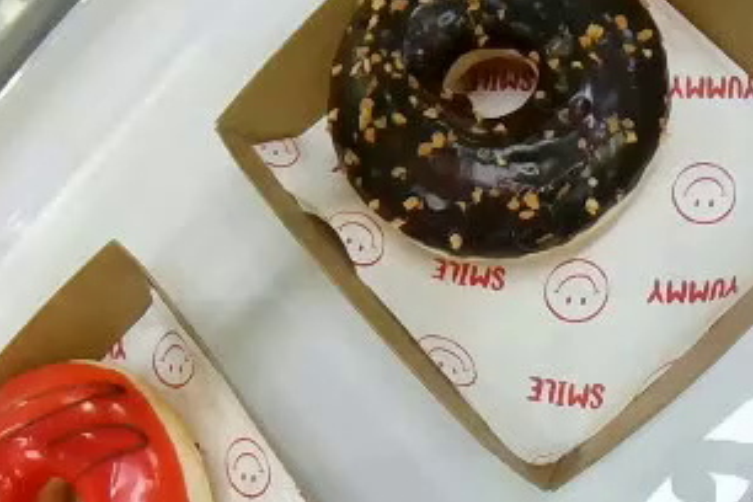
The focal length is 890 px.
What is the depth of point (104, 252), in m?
0.256
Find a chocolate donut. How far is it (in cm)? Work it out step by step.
Location: (513, 183)
Edge pixels: (330, 94), (665, 94)
Apparent size = 665 − 330 = 335 px
Actual size ≈ 8.8 cm
Depth = focal length × actual size ÷ apparent size = 890 × 8.8 ÷ 335 = 23.4 cm
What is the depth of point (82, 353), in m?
0.269
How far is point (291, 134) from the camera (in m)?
0.256
